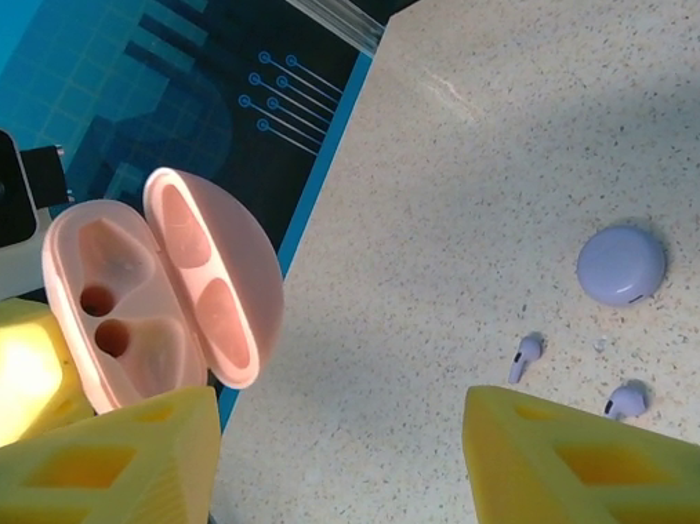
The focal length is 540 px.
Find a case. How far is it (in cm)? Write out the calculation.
Position in the image: (166, 297)
Opposite edges: (63, 333), (272, 249)
Apparent size = sqrt((272 - 63)^2 + (333 - 249)^2) = 225 px
Real size: about 4.4 cm
Depth = focal length * real size / apparent size = 540 * 4.4 / 225 = 10.6 cm
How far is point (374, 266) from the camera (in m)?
0.554
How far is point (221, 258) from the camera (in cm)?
10.3
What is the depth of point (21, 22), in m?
0.647
